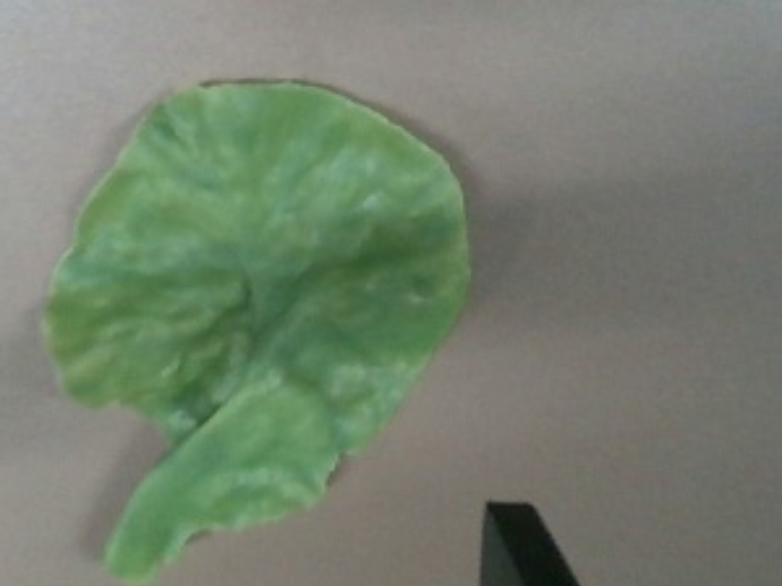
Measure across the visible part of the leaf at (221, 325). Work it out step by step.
Physical size ≈ 9.9 cm
Endpoints: (76, 227), (377, 431)
Apparent size = √((377 − 76)² + (431 − 227)²) = 364 px
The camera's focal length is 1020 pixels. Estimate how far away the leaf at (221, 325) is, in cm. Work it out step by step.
Depth = focal length × physical size ÷ apparent size = 1020 × 9.9 ÷ 364 = 27.7 cm
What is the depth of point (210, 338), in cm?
27.3
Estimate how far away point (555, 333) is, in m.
0.276
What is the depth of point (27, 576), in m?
0.293
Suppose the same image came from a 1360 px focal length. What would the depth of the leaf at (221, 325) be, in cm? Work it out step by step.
Depth = focal length × physical size ÷ apparent size = 1360 × 9.9 ÷ 364 = 37.0 cm
